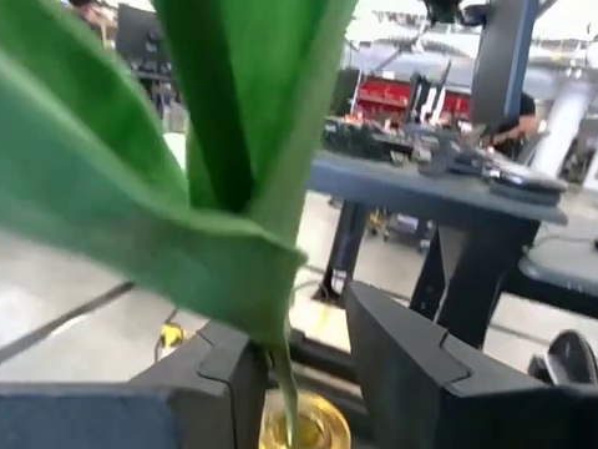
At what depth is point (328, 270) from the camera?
81.91 inches

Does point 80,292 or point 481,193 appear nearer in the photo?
point 481,193

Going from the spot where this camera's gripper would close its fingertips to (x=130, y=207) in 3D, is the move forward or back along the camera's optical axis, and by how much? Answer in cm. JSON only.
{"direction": "back", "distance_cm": 5.9}

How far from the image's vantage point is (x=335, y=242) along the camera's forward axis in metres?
2.046

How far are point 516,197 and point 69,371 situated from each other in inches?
58.76

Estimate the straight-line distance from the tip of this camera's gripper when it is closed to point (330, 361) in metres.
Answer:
0.262

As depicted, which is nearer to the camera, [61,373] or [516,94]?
[516,94]

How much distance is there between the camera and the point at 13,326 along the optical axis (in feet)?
5.001

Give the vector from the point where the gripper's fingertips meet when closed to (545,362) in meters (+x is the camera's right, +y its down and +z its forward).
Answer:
(0.250, 0.122, 0.318)

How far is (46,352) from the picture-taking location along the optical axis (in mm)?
1440

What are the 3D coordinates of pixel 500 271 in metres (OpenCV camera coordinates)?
(0.298, 0.070, 0.617)

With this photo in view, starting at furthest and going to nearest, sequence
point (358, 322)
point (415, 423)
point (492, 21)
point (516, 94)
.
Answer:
point (492, 21)
point (516, 94)
point (358, 322)
point (415, 423)

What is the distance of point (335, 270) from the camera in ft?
6.735

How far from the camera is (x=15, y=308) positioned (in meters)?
1.631

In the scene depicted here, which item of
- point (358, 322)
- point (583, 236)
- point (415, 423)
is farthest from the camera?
point (583, 236)

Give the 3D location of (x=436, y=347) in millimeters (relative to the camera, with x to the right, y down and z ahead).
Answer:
(23, 21, 70)

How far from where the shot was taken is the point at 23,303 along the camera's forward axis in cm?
167.1

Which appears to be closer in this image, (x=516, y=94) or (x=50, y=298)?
(x=516, y=94)

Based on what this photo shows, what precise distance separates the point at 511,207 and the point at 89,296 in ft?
6.001

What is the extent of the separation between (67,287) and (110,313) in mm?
300

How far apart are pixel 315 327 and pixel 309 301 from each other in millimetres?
67

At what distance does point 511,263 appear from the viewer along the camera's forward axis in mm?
609

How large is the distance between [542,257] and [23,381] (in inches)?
60.49

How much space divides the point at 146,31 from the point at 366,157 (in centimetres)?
332.6

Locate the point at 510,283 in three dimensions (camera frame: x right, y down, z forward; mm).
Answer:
(310, 87, 611)

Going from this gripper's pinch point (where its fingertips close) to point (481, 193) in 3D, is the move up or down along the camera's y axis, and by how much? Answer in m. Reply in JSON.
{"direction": "up", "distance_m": 0.065}

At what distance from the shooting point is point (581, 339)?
0.418 m
